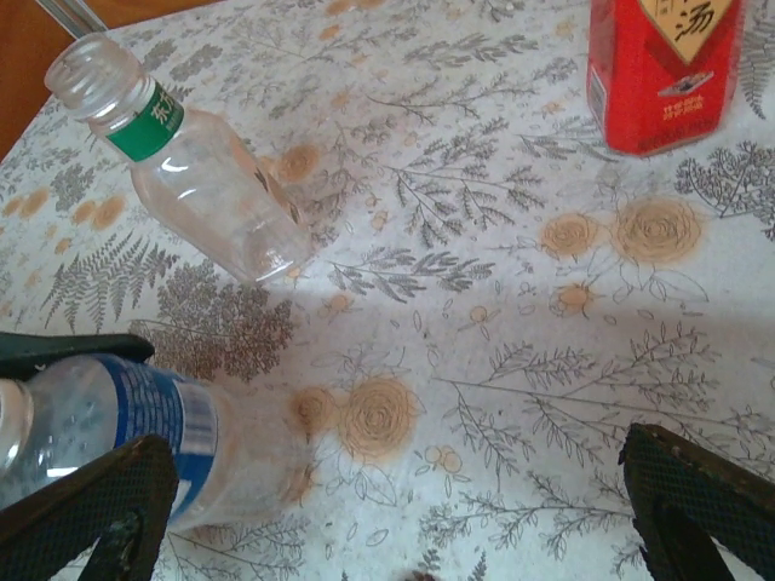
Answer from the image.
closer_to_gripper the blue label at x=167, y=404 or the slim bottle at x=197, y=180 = The blue label.
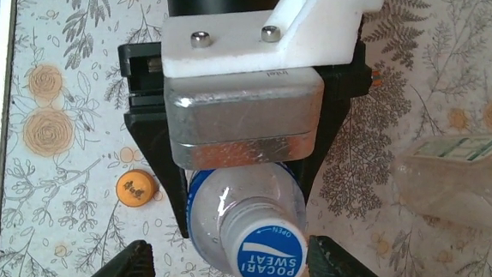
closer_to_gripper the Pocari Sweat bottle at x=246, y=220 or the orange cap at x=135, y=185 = The Pocari Sweat bottle.
